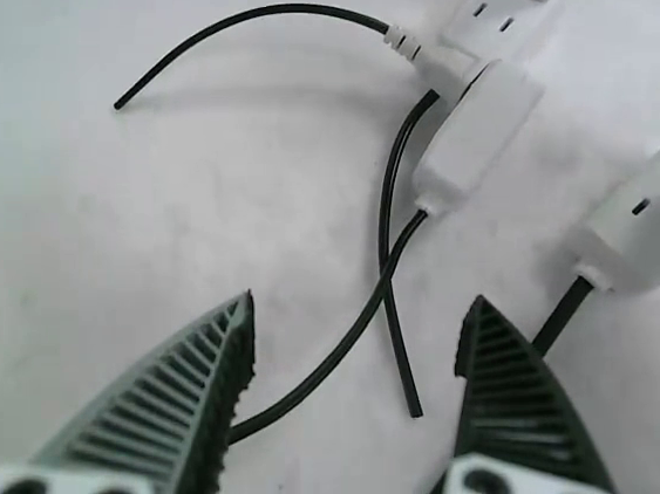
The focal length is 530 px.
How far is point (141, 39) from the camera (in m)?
0.209
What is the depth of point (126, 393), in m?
0.093
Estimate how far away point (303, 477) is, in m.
0.154
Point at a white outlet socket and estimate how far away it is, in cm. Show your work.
Location: (497, 22)
Edge pixels: (455, 13), (549, 30)
Size in pixels = sqrt((549 - 455)^2 + (30 - 13)^2) = 96 px
Physical size: about 3.1 cm
Distance = focal length * physical size / size in pixels = 530 * 3.1 / 96 = 17.1 cm
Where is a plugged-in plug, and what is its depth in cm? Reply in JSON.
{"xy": [625, 265], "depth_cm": 14.9}
